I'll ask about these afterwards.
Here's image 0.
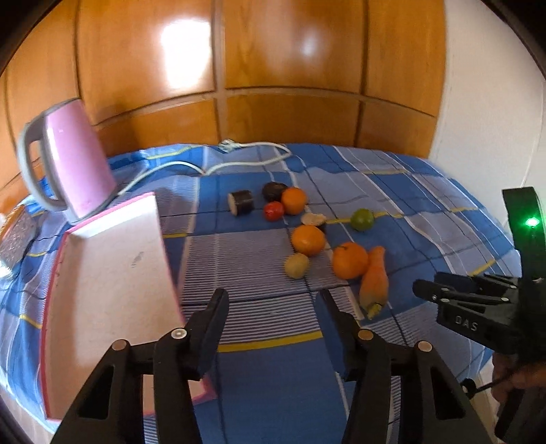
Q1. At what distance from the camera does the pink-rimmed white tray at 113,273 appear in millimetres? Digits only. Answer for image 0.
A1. 202

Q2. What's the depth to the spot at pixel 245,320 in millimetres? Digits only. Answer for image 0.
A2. 176

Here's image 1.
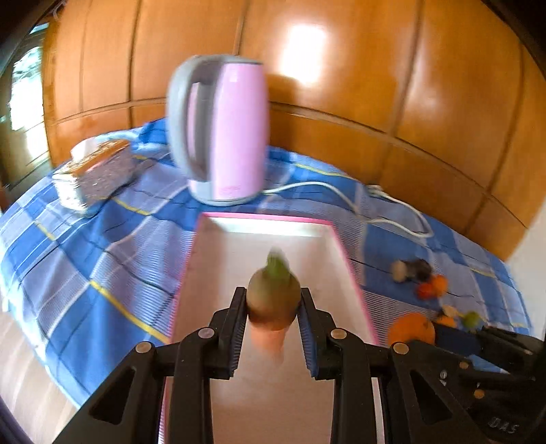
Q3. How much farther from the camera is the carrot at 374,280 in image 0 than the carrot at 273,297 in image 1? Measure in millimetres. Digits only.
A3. 82

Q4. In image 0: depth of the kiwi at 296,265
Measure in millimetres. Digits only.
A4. 205

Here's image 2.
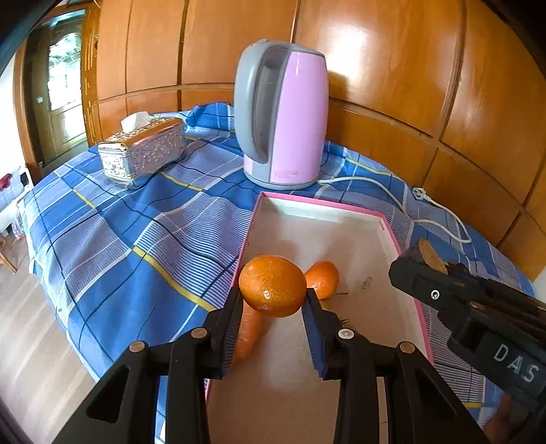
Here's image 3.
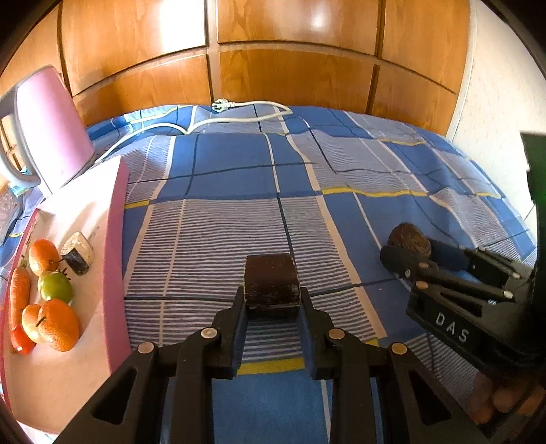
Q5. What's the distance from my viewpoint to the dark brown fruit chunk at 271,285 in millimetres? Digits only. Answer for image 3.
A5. 100

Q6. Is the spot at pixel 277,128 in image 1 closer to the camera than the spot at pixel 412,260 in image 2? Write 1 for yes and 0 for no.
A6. 0

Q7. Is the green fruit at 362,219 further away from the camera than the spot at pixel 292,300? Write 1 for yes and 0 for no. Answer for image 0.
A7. 1

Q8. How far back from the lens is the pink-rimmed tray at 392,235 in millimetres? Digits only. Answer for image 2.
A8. 246

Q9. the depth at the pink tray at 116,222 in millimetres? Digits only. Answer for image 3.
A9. 149

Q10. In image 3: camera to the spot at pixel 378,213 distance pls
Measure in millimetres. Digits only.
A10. 189

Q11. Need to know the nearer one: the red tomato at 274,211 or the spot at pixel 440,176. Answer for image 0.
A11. red tomato at 274,211

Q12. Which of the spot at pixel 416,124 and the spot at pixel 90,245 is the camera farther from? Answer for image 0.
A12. spot at pixel 416,124

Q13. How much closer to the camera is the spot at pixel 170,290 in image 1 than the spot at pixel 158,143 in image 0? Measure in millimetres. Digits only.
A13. 228

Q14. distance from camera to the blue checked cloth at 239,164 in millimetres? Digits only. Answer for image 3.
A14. 234

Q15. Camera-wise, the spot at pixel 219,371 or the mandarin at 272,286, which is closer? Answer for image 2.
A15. spot at pixel 219,371

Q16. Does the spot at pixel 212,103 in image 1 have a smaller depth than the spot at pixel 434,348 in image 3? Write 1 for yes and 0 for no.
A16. 0

